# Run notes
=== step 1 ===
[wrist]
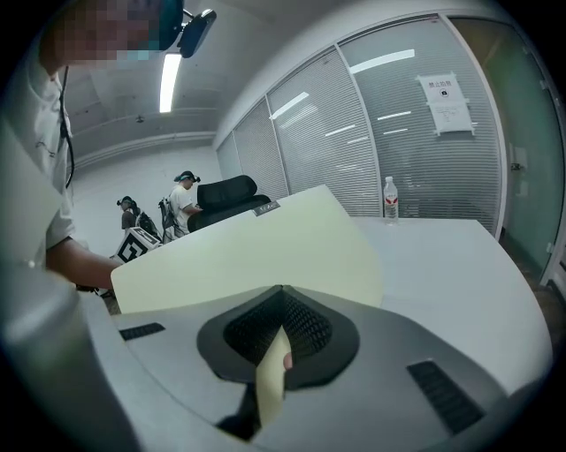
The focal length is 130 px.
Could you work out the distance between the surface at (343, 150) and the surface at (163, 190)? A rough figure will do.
3.4m.
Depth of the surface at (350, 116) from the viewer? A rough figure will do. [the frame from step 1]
0.9m.
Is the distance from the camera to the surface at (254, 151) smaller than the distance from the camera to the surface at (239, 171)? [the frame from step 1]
Yes.
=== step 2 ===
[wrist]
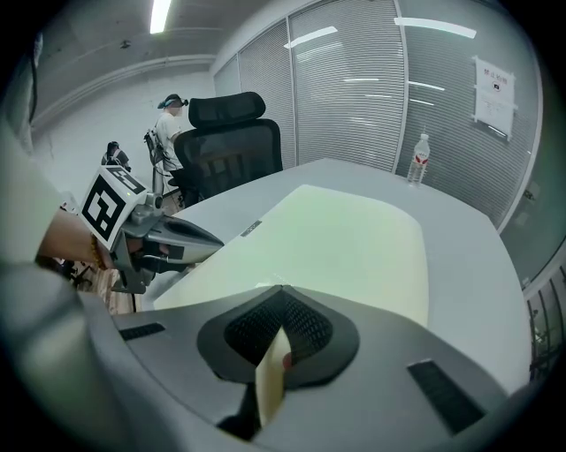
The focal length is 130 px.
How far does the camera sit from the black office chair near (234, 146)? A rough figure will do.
0.5m.
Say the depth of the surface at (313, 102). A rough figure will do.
1.0m.
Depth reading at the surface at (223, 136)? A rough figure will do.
0.5m.
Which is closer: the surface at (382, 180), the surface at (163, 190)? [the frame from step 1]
The surface at (382, 180).
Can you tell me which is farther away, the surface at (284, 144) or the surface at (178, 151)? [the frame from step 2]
The surface at (284, 144).
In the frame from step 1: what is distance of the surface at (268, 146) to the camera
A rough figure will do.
1.7m.
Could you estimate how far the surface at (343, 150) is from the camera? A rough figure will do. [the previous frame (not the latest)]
1.1m.
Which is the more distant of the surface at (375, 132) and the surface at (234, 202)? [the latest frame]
The surface at (375, 132).
